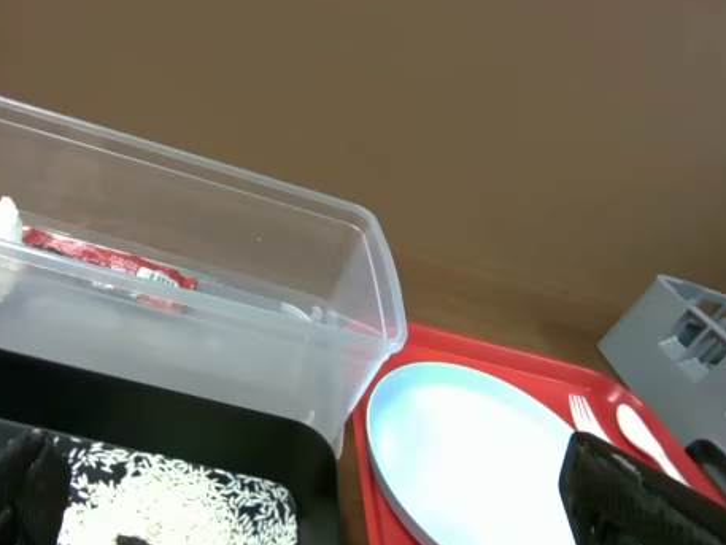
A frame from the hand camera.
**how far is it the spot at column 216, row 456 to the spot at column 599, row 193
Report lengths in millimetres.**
570 millimetres

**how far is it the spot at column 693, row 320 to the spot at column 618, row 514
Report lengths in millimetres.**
509 millimetres

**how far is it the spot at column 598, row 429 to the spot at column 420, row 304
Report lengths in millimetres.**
196 millimetres

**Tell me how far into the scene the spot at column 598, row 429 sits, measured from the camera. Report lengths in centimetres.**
44.4 centimetres

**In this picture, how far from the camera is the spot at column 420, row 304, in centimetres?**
54.5 centimetres

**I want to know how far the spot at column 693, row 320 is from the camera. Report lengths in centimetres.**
51.2 centimetres

